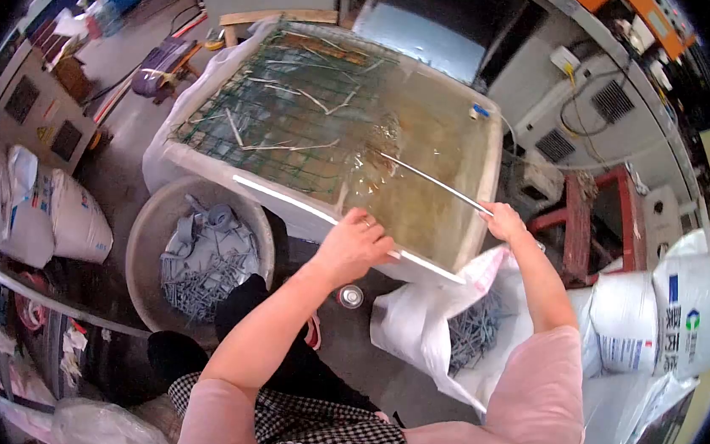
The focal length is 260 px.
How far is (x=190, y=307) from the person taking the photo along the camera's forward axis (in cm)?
75.1

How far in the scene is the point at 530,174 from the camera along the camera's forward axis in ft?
3.02

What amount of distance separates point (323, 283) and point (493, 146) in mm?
827

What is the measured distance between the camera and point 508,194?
3.480 feet

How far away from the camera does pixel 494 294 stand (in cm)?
67.8

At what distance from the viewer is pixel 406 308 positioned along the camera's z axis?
635 mm

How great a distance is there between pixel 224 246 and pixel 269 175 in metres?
0.34

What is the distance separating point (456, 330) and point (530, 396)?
0.42 meters

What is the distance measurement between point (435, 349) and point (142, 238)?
941 mm

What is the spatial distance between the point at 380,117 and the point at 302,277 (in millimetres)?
688

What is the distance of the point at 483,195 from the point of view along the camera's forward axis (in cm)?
76.1

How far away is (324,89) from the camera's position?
2.754 ft

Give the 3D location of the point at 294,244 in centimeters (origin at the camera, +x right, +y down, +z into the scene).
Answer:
(-20.9, 7.6, 87.9)

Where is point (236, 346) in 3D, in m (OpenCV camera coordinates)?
(-0.152, 0.157, 0.280)

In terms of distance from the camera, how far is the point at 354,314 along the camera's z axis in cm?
83.9

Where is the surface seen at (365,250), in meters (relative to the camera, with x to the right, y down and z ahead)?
(0.013, 0.038, 0.344)

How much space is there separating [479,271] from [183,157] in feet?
2.79

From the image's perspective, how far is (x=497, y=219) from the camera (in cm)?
48.2
